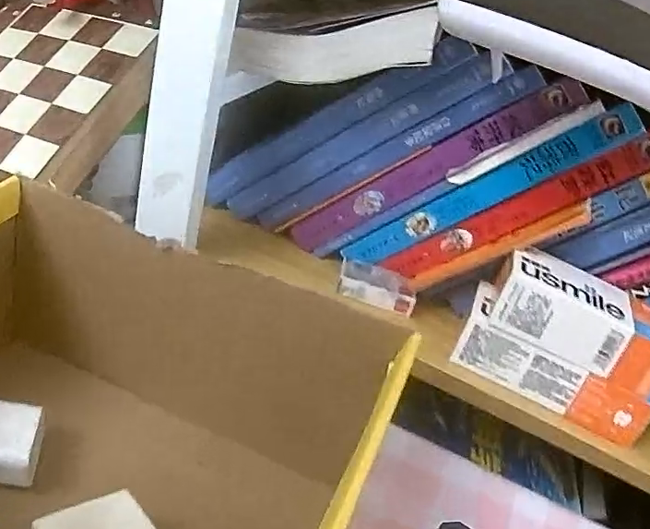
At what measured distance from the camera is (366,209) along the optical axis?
48.6cm

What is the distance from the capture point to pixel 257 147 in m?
0.50

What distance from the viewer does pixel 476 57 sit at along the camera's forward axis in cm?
42.8

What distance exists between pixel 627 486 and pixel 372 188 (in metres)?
0.35

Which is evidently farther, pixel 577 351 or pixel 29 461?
pixel 577 351

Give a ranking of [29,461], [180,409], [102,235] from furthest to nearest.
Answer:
[180,409] > [102,235] > [29,461]

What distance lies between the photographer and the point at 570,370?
421 mm

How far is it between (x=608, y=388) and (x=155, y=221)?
31.5cm

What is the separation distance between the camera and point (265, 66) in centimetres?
41.9

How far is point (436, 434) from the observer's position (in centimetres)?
49.7

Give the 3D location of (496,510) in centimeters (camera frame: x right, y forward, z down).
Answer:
(11.2, 40.2, 14.9)

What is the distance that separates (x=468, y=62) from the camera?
430 millimetres

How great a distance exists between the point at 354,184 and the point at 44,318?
9.02 inches

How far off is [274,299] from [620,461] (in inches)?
10.32

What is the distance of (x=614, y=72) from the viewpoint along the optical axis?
30.5 cm

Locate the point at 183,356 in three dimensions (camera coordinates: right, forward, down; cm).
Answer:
(-7.8, 37.1, 5.0)

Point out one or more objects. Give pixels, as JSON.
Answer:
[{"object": "box", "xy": [355, 462]}]

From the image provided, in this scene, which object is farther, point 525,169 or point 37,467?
point 525,169
